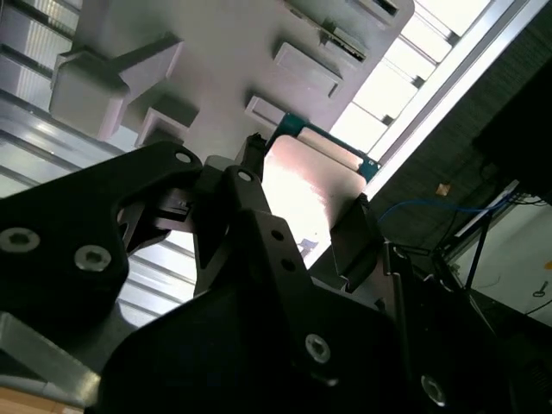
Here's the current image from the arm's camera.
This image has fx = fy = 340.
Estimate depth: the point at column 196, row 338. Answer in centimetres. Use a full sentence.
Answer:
In this image, the depth of the point at column 196, row 338 is roughly 6.3 centimetres.
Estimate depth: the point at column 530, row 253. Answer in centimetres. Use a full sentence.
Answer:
In this image, the depth of the point at column 530, row 253 is roughly 123.9 centimetres.
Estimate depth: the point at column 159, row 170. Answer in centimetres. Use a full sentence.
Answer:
In this image, the depth of the point at column 159, row 170 is roughly 9.8 centimetres.
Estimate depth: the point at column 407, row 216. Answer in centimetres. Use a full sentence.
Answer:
In this image, the depth of the point at column 407, row 216 is roughly 134.1 centimetres.
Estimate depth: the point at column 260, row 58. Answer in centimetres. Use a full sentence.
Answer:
In this image, the depth of the point at column 260, row 58 is roughly 27.2 centimetres.
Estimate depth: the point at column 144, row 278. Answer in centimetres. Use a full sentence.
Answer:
In this image, the depth of the point at column 144, row 278 is roughly 41.1 centimetres.
